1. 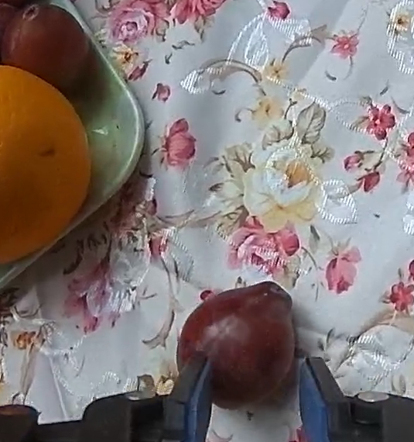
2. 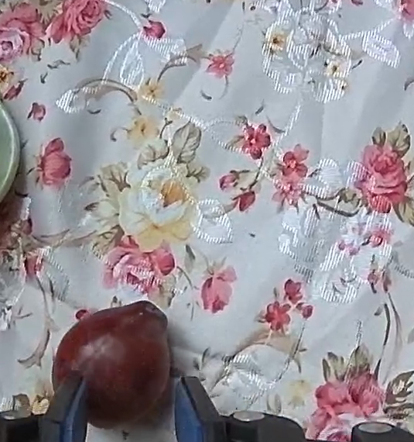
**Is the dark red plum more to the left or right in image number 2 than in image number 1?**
left

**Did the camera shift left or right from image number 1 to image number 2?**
right

